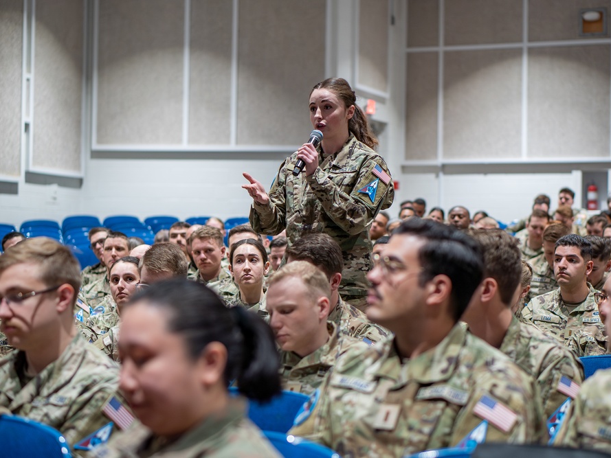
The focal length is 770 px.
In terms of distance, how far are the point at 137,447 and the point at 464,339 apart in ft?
2.60

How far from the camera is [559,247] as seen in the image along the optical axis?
14.9ft

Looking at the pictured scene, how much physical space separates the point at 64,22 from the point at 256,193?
8678 mm

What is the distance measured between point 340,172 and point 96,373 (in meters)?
1.56

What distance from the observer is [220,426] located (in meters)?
1.34

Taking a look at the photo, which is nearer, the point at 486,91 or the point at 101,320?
the point at 101,320

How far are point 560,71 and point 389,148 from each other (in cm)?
299

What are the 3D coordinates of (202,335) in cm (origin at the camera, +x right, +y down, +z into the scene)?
(-18, 19, 138)

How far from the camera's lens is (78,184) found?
11.6 m

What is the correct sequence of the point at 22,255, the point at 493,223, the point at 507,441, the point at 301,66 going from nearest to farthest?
1. the point at 507,441
2. the point at 22,255
3. the point at 493,223
4. the point at 301,66

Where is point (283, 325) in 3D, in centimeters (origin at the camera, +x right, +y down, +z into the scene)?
(-7, 32, 259)

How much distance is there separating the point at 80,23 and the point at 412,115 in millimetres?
5416

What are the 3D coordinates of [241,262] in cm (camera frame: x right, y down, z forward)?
(-34, 18, 416)

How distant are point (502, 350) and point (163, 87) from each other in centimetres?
957

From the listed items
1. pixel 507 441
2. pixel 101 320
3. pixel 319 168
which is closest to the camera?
pixel 507 441

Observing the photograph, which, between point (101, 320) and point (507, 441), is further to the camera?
point (101, 320)

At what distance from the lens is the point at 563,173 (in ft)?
40.3

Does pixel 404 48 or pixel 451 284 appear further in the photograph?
pixel 404 48

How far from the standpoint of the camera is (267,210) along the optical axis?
3401mm

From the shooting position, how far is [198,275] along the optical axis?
18.1ft

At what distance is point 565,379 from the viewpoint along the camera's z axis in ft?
7.67

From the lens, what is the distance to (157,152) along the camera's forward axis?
37.5ft

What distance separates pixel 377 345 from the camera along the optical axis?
6.60ft
